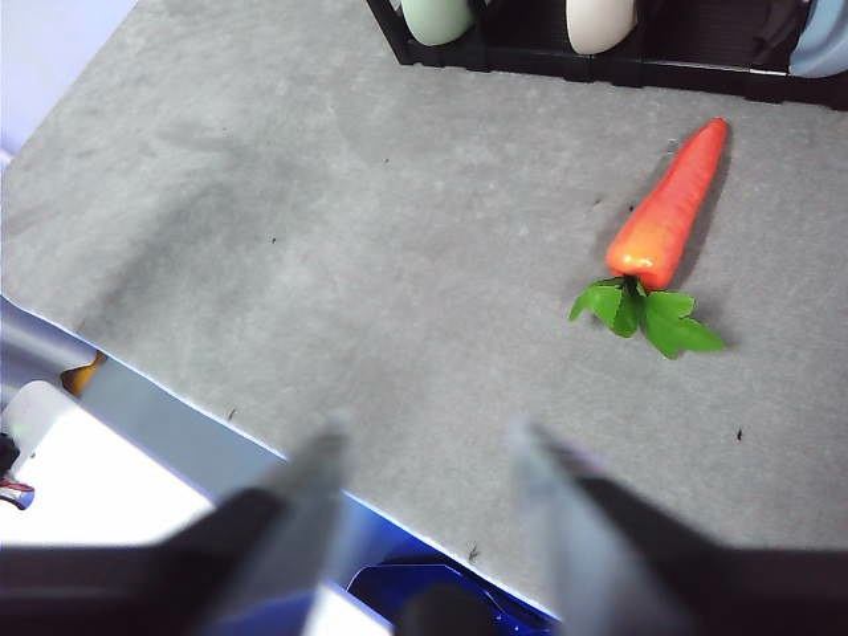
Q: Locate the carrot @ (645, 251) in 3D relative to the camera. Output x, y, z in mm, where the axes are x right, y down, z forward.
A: (125, -39, 354)
